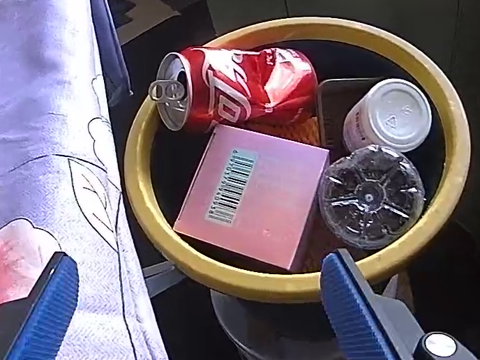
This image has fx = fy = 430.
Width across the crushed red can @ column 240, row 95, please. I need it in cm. 5
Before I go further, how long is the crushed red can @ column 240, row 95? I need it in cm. 12
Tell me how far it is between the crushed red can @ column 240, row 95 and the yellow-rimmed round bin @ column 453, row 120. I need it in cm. 14
